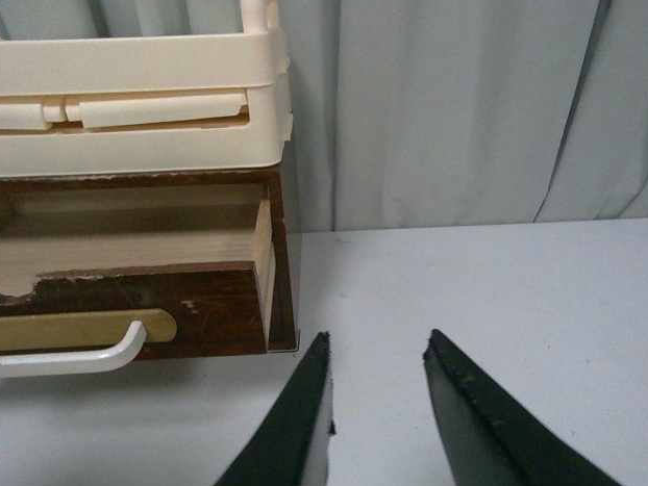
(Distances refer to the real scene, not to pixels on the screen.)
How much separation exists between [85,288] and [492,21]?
54.9 cm

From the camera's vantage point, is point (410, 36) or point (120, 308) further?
point (410, 36)

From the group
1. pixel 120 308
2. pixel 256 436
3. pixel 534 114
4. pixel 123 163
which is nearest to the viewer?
pixel 256 436

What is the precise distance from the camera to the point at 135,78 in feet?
1.03

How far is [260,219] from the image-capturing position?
35.7 centimetres

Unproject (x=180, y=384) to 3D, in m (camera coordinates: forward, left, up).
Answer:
(0.432, 0.150, -0.148)

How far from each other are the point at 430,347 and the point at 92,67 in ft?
1.09

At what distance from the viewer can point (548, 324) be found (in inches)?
20.01

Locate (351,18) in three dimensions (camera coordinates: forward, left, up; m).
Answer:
(0.515, -0.034, 0.280)

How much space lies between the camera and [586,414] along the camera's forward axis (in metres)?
0.40

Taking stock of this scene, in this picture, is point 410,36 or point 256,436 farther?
point 410,36

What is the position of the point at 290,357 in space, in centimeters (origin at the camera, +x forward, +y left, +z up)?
(46.1, 3.8, -12.8)

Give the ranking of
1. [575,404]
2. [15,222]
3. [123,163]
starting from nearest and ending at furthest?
[123,163] < [575,404] < [15,222]

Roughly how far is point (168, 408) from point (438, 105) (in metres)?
0.51

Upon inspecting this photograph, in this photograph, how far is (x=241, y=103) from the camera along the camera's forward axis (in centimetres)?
33.4

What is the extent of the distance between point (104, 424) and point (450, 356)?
0.41 m

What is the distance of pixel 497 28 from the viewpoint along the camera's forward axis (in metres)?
0.53

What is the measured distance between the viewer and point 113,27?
52.3 centimetres

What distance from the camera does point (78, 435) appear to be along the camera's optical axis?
383 mm

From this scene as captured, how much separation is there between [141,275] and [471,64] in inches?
19.79

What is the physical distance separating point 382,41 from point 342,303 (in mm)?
344

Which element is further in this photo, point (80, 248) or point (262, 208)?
point (80, 248)

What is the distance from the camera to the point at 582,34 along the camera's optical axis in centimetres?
53.3
